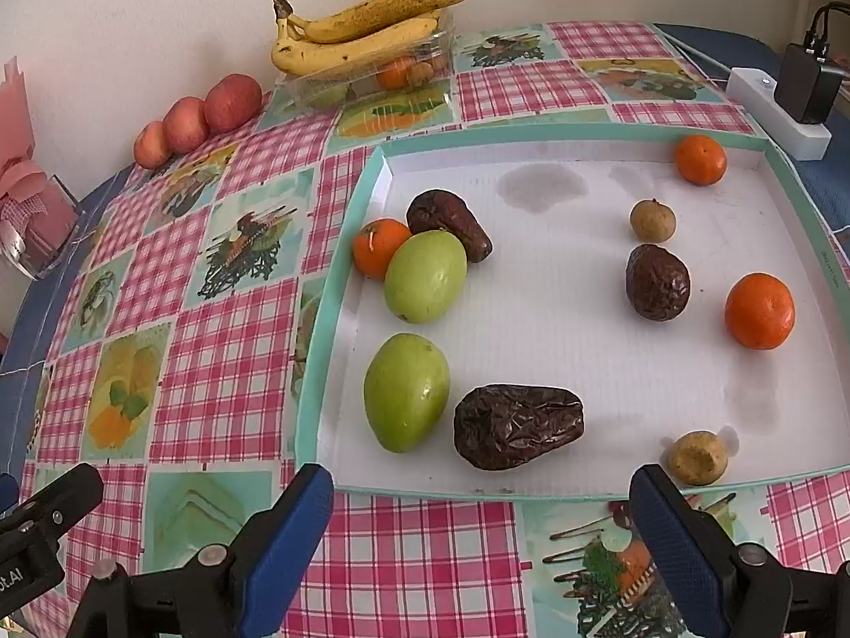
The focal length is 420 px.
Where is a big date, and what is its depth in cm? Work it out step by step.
Pixel: (518, 427)
Edge pixels: (453, 427), (583, 427)
Span in the image = 583 - 453 = 130 px
True span ~ 5.4 cm
Distance = focal length * true span / span in the image = 420 * 5.4 / 130 = 17.4 cm
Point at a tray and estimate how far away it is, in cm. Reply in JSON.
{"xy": [372, 175], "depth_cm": 25.8}
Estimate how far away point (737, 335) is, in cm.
18.0
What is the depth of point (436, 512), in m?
0.181
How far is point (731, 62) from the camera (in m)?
0.325
